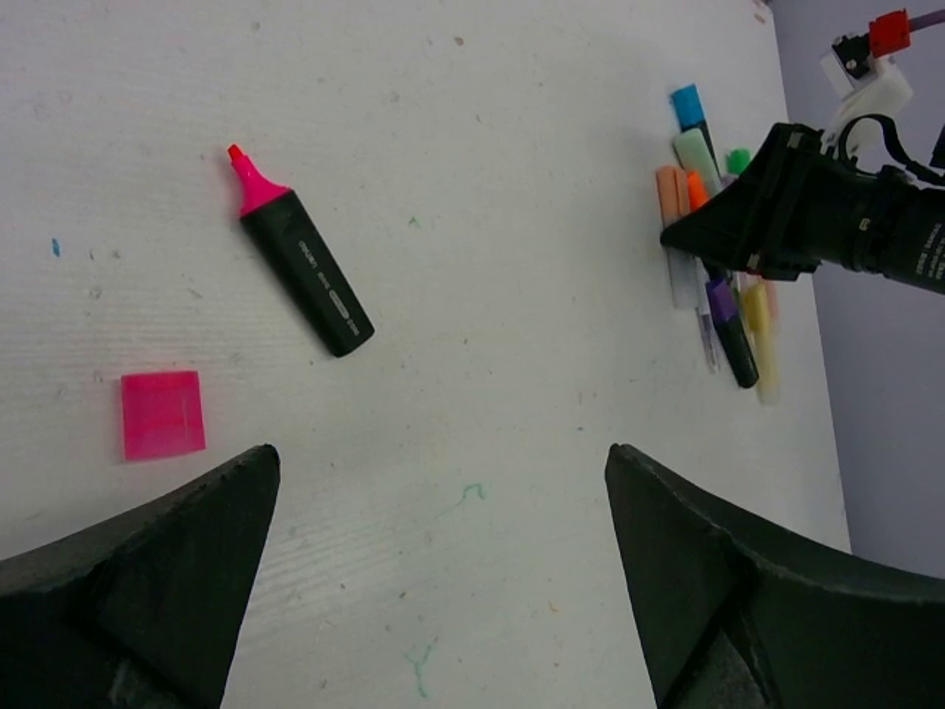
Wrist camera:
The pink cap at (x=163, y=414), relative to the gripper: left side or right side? left
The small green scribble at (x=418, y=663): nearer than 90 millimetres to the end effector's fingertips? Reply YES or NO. NO
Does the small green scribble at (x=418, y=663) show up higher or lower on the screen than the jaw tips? lower
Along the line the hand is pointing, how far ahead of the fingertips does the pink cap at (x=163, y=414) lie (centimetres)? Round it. roughly 4 centimetres
